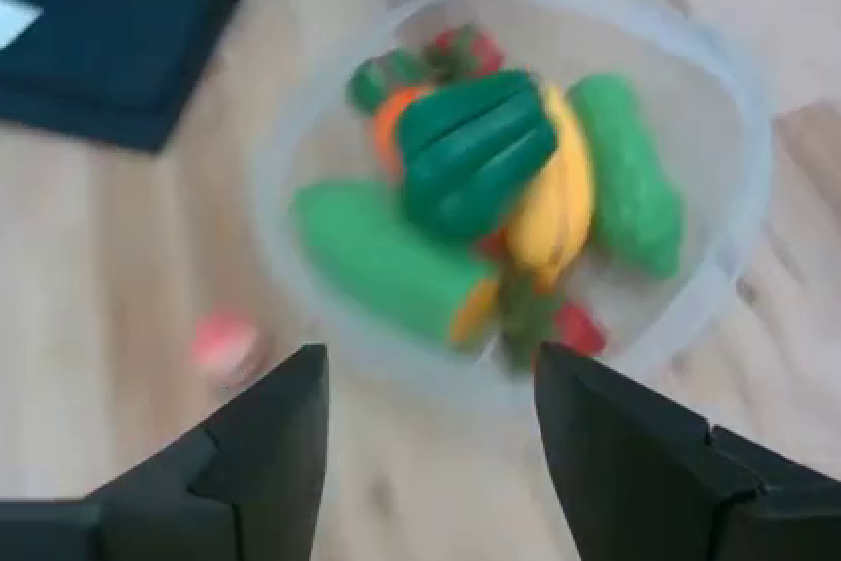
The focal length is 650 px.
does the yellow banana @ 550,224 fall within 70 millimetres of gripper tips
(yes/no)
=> No.
